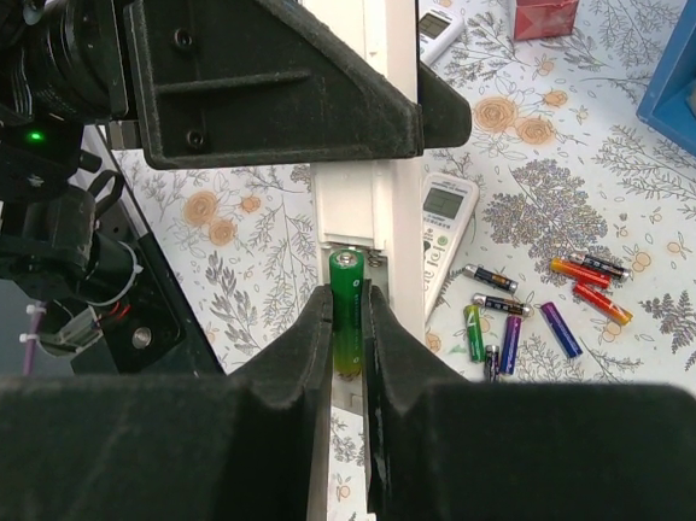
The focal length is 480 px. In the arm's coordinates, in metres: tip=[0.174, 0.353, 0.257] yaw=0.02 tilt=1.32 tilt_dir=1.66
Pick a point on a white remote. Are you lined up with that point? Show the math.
White remote: at (354, 202)
Going straight down, the gripper lands at: (349, 297)
Gap right in the image ≈ 0.007 m
Gap up in the image ≈ 0.021 m
Image right, in the arm's axes = (cos(yaw), sin(yaw)) = (cos(0.02), sin(0.02)) = (1.000, 0.020)
Image up, in the arm's axes = (-sin(yaw), cos(yaw)) = (-0.020, 1.000)
Move = gap right * image right + gap up * image up = 0.007 * (1.000, 0.020) + 0.021 * (-0.020, 1.000) = (0.007, 0.021) m
New position = tip + move = (0.174, 0.353) + (0.007, 0.021) = (0.181, 0.374) m
Length of the move = sqrt(0.007^2 + 0.021^2) = 0.022 m
Lined up (within 0.02 m)? 0.022 >= 0.02, so no
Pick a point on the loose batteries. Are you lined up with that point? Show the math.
Loose batteries: at (498, 304)
Going straight down, the gripper lands at: (349, 297)
Gap right in the image ≈ 0.055 m
Gap up in the image ≈ 0.062 m
Image right, in the arm's axes = (cos(yaw), sin(yaw)) = (cos(0.02), sin(0.02)) = (1.000, 0.020)
Image up, in the arm's axes = (-sin(yaw), cos(yaw)) = (-0.020, 1.000)
Move = gap right * image right + gap up * image up = 0.055 * (1.000, 0.020) + 0.062 * (-0.020, 1.000) = (0.054, 0.063) m
New position = tip + move = (0.174, 0.353) + (0.054, 0.063) = (0.228, 0.416) m
Length of the move = sqrt(0.054^2 + 0.063^2) = 0.083 m
Lined up (within 0.02 m)? 0.083 >= 0.02, so no
